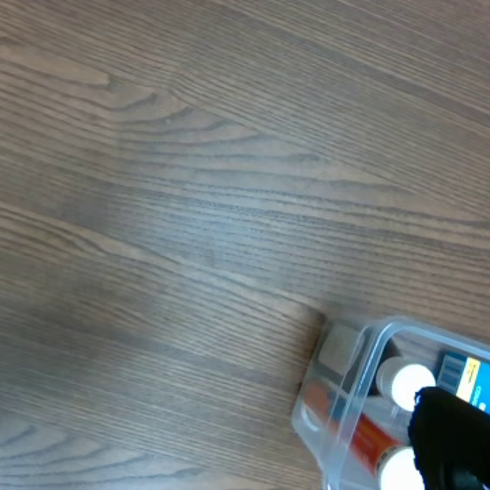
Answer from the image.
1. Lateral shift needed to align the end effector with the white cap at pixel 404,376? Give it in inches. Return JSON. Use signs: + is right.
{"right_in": 5.0}
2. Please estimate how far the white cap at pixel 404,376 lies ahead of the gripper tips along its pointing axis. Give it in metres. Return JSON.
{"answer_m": 0.138}
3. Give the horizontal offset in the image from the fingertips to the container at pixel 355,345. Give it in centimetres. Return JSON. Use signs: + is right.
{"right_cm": 11.3}
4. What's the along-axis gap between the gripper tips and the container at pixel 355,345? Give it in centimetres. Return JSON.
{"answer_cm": 18.4}
